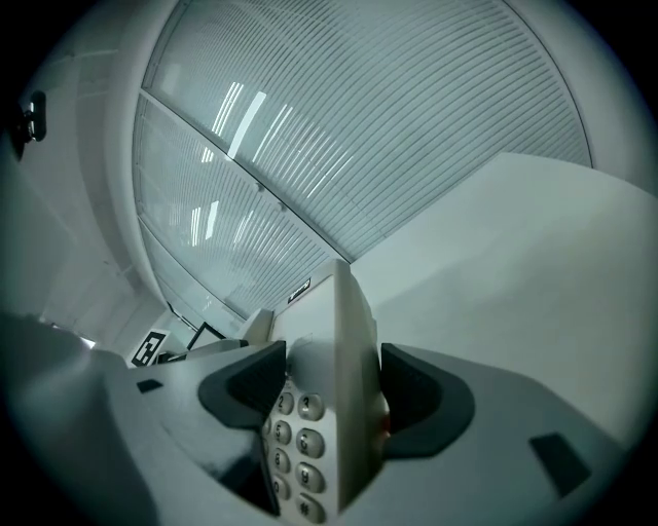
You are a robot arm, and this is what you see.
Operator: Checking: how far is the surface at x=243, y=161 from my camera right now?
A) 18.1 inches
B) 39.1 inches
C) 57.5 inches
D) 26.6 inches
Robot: A)
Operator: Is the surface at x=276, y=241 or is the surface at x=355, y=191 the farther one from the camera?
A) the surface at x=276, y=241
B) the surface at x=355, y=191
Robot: A)
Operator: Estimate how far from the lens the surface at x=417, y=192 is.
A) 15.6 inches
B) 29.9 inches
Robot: A)
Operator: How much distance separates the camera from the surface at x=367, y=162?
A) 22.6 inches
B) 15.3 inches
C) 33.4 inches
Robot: B)
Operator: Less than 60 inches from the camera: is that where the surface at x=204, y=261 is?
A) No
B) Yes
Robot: B)
